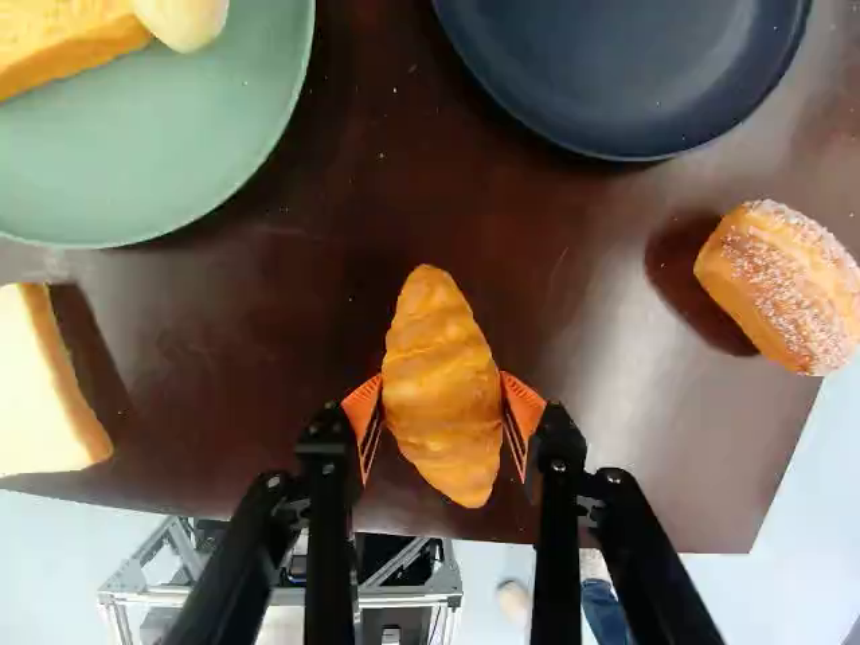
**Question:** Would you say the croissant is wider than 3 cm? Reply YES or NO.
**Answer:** YES

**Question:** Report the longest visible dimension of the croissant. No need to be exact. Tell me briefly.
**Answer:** 13 cm, roughly.

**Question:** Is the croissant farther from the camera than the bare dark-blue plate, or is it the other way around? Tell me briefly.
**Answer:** the bare dark-blue plate

